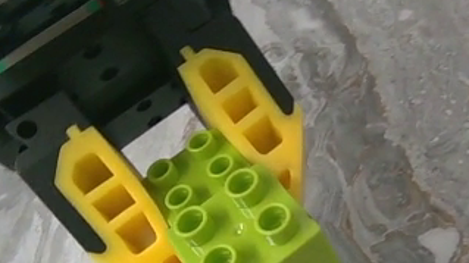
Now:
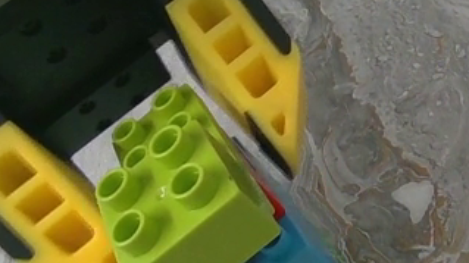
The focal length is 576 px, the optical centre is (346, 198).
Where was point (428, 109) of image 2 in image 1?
[458, 157]
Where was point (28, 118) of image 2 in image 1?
moved
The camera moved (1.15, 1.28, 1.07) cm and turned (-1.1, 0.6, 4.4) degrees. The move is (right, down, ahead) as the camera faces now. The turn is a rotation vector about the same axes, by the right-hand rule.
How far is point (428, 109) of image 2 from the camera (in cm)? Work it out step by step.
In image 1: (458, 157)
Lens distortion: small
Without the rotation = (458, 157) rotated by (1.1, -0.6, -4.4) degrees = (448, 138)
Disparity in y = 138 − 109 = 29 px
Pixels from centre = 138 − 198 = -60 px
Depth = (focal length × move down − pixels from centre × move ahead) ÷ disparity = (576 × 1.28 − (-60) × 1.07) ÷ 29 = (737.28 − (-64.2)) ÷ 29 = 801.48 ÷ 29 = 27.6 cm
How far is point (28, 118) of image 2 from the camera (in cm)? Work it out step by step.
In image 1: it moved, so can't triangulate
Depth by eye ≈ 19.5 cm
